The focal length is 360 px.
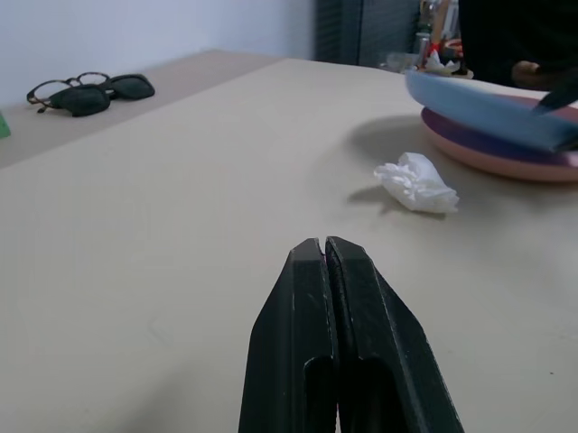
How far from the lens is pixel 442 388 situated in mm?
56

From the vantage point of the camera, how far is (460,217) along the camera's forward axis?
0.269m

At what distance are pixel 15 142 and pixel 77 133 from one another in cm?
6.6

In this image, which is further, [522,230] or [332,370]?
[522,230]

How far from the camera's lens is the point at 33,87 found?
53.4 cm

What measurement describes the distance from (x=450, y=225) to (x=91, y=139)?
0.392 m

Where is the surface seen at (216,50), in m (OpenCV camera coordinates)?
(-0.172, -0.389, 0.825)

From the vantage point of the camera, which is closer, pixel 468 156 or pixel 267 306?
pixel 267 306

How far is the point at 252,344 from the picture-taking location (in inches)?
2.54

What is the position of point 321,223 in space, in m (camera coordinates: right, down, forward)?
(0.023, 0.005, 0.268)

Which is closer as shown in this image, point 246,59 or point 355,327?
point 355,327

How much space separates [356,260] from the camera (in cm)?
7.7

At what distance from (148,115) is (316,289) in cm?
46.9

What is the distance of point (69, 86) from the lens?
22.43 inches

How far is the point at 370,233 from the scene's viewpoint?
256 mm

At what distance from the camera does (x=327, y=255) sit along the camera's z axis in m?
0.084

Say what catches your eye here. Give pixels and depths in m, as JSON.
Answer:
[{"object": "pink plate", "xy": [491, 156], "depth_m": 0.304}]
